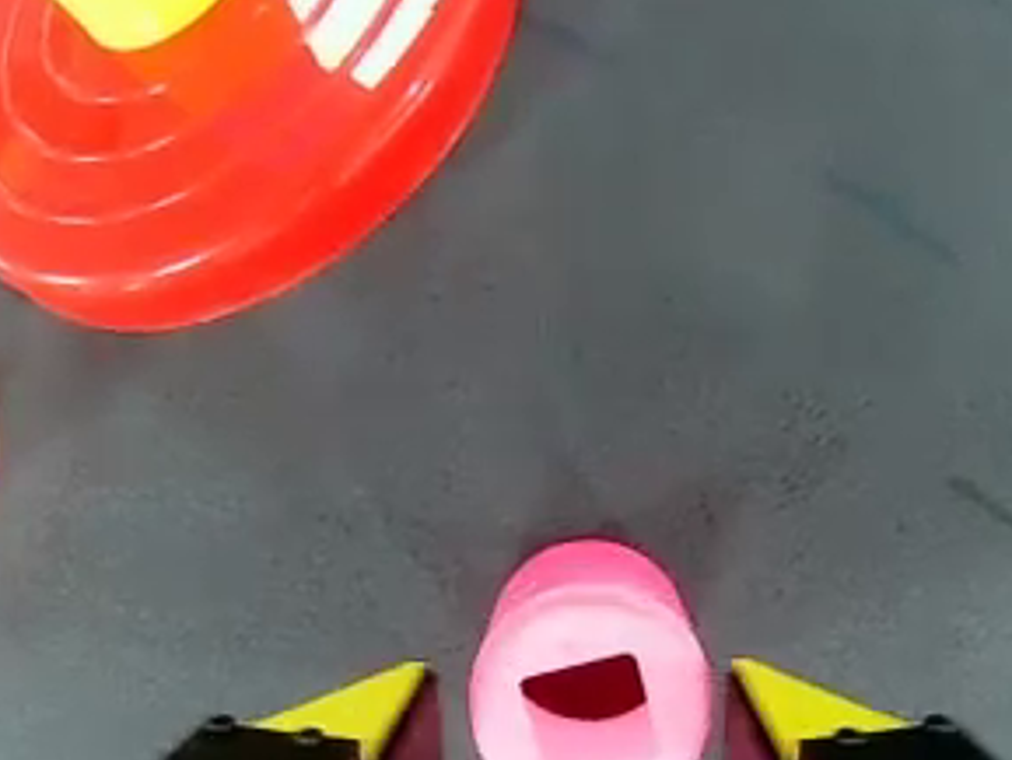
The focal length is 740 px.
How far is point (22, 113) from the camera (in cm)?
13.2
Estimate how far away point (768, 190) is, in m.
0.160
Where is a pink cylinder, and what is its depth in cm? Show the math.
Pixel: (590, 684)
Edges: (470, 681), (712, 681)
Size in pixels = 712 - 470 = 242 px
True size ≈ 3.3 cm
Distance from the camera = focal length × true size / size in pixels = 740 × 3.3 / 242 = 10.1 cm
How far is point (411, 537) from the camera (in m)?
0.152
